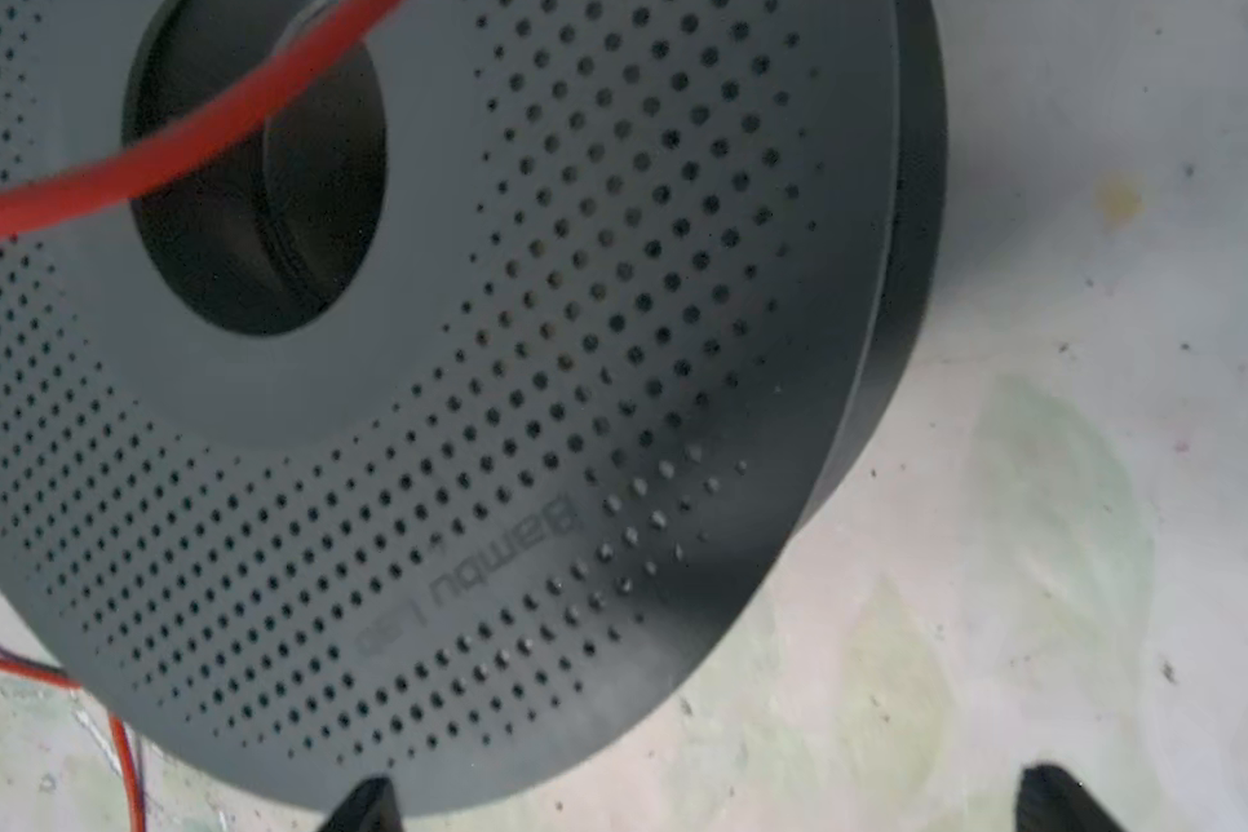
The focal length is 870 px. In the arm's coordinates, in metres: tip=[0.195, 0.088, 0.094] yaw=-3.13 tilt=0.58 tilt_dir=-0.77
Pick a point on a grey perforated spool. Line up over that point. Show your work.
Grey perforated spool: pixel (383, 532)
Going straight down, the gripper lands at: (875, 560)
Error right in the picture ≈ -0.058 m
Error up in the picture ≈ 0.018 m
Picture right, in the arm's axes = (cos(yaw), sin(yaw)) = (cos(-3.13), sin(-3.13)) = (-1.000, -0.012)
Picture up, in the arm's axes = (-sin(yaw), cos(yaw)) = (0.012, -1.000)
Move = error right * picture right + error up * picture up = -0.058 * (-1.000, -0.012) + 0.018 * (0.012, -1.000) = (0.058, -0.017) m
New position = tip + move = (0.195, 0.088) + (0.058, -0.017) = (0.253, 0.071) m
Length of the move = sqrt(0.058^2 + (-0.017)^2) = 0.060 m
Lined up before moving (within 0.02 m)? 0.060 >= 0.02, so no
